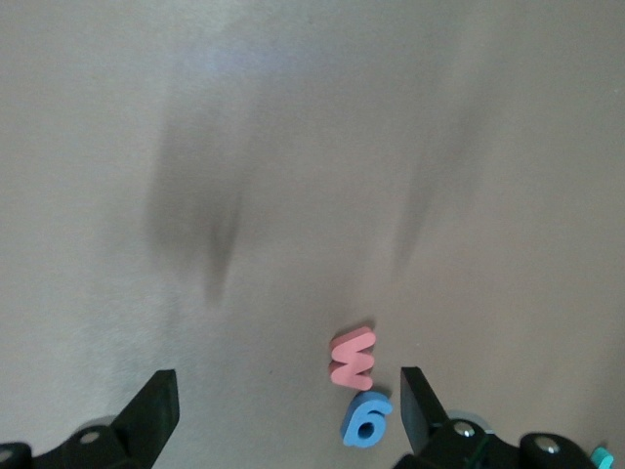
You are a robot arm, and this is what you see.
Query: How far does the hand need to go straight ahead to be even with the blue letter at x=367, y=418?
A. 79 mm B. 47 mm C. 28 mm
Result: B
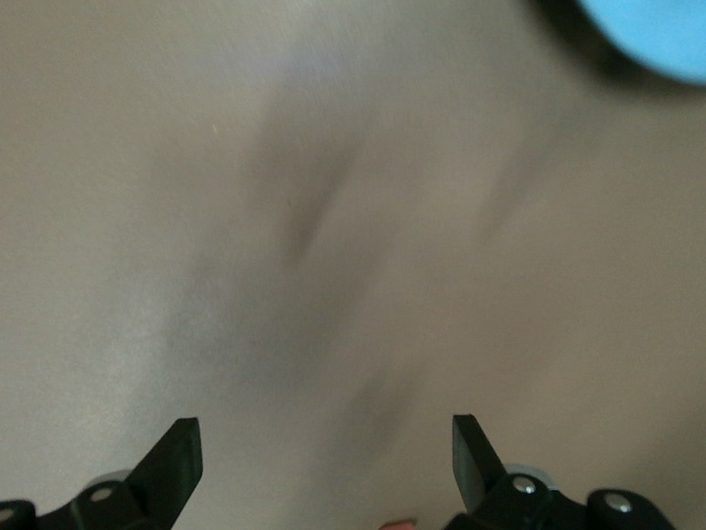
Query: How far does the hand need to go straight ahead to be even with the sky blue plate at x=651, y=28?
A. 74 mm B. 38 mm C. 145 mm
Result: B
